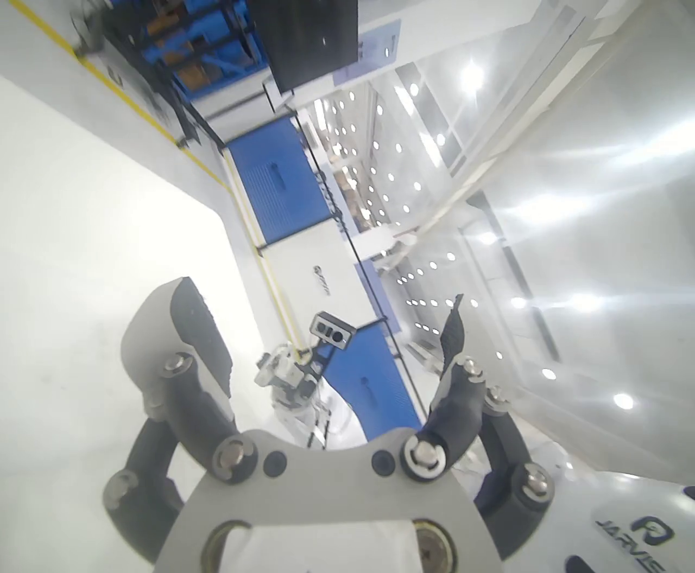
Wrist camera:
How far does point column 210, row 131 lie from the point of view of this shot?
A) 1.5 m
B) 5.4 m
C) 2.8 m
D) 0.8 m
C
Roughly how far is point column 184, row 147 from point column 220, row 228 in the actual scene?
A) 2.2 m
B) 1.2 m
A
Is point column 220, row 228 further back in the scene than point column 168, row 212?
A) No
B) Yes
B
